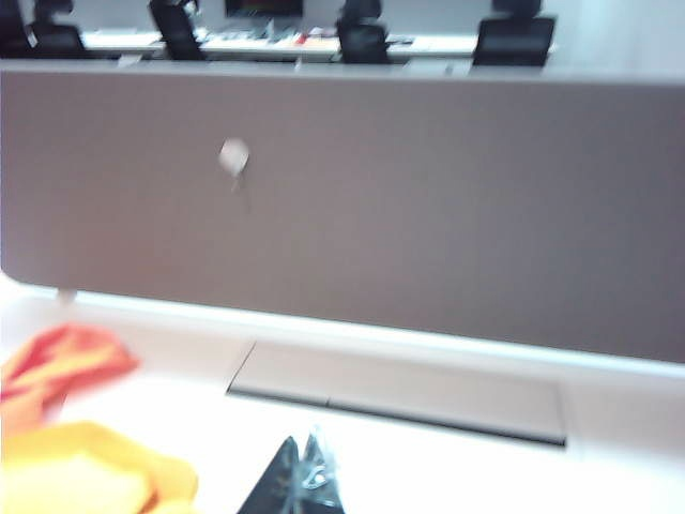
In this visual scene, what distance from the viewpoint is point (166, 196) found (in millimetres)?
590

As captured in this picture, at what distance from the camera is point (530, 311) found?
1.852 ft

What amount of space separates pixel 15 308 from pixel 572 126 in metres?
0.772

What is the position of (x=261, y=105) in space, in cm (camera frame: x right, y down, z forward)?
(-9.0, -15.5, 50.5)

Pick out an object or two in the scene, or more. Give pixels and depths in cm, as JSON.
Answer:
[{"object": "yellow rag", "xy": [80, 470], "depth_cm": 41.7}]

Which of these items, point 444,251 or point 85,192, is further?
point 85,192

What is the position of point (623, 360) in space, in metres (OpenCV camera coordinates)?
(0.333, 0.127, 0.593)

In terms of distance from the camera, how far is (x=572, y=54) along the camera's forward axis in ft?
7.549

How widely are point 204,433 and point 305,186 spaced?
0.936 feet

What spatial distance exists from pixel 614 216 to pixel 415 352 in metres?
0.274

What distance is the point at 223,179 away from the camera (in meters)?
0.561

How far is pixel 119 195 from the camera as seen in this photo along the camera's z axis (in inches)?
23.79

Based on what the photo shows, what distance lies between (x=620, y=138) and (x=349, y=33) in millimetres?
2136

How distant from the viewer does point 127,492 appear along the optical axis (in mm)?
392

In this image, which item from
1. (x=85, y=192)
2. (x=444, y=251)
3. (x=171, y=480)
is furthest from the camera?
(x=85, y=192)

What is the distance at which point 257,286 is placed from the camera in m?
0.634

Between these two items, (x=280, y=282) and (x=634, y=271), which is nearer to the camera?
(x=634, y=271)

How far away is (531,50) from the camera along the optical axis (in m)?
2.004
